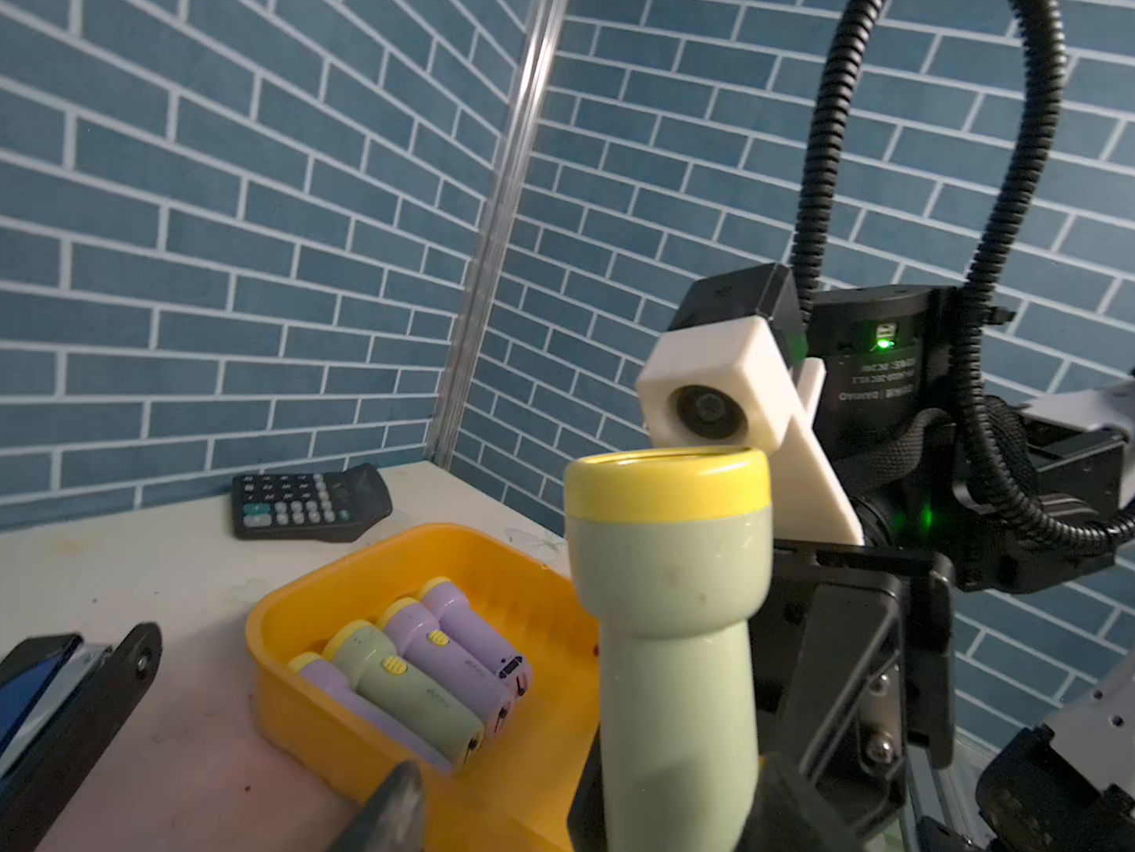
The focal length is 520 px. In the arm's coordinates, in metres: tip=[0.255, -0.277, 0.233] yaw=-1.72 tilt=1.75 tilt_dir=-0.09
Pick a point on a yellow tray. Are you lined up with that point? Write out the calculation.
Yellow tray: at (313, 606)
Where the gripper would land if lowered vertically: (590, 763)
Gap right in the image ≈ -0.143 m
Gap up in the image ≈ 0.250 m
Image right, in the arm's axes = (cos(yaw), sin(yaw)) = (cos(-1.72), sin(-1.72)) = (-0.149, -0.989)
Image up, in the arm's axes = (-sin(yaw), cos(yaw)) = (0.989, -0.149)
Move = gap right × image right + gap up × image up = -0.143 × (-0.149, -0.989) + 0.250 × (0.989, -0.149) = (0.269, 0.104) m
New position = tip + move = (0.255, -0.277) + (0.269, 0.104) = (0.524, -0.173) m
Length of the move = √(0.269² + 0.104²) = 0.288 m
Lined up (within 0.02 m)? 0.288 ≥ 0.02, so no
